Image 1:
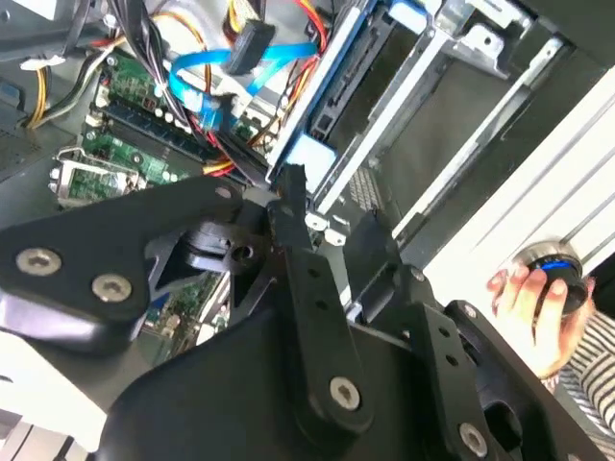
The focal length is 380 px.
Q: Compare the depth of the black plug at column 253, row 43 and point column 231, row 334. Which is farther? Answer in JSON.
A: {"estimate": "black plug at column 253, row 43"}
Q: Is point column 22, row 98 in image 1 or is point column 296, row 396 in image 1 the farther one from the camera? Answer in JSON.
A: {"estimate": "point column 22, row 98 in image 1"}
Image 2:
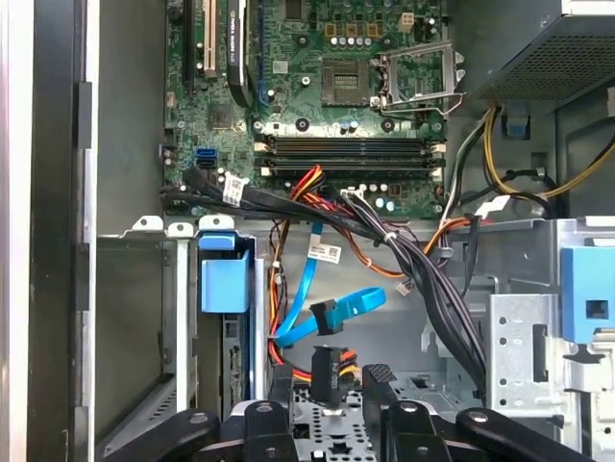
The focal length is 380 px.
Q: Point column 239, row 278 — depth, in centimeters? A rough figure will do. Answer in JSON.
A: {"estimate_cm": 19}
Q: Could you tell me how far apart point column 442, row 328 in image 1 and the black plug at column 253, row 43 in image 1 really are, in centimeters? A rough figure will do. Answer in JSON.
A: {"estimate_cm": 13}
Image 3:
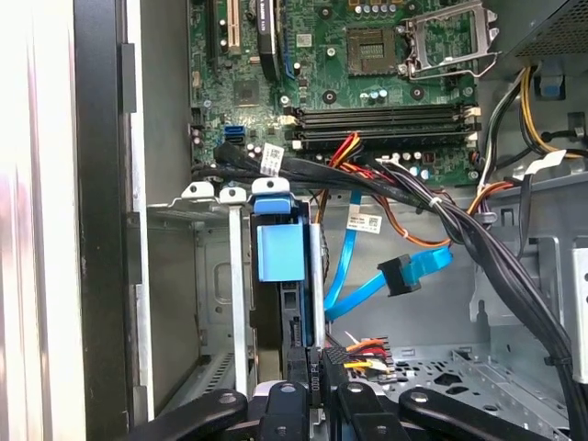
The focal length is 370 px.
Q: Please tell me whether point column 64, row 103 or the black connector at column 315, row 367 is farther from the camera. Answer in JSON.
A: {"estimate": "point column 64, row 103"}
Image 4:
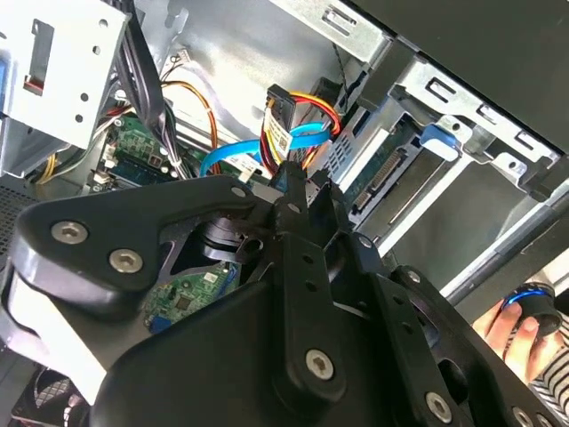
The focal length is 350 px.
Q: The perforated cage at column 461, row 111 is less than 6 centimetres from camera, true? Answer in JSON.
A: {"estimate": false}
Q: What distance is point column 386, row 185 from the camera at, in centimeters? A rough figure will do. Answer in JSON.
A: {"estimate_cm": 17}
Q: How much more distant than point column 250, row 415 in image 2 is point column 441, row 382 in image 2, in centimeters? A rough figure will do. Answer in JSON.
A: {"estimate_cm": 23}
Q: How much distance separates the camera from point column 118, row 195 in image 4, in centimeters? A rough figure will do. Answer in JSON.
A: {"estimate_cm": 8}
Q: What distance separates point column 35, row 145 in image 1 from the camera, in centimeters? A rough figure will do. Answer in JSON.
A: {"estimate_cm": 32}
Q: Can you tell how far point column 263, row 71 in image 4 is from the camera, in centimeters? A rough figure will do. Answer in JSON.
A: {"estimate_cm": 29}
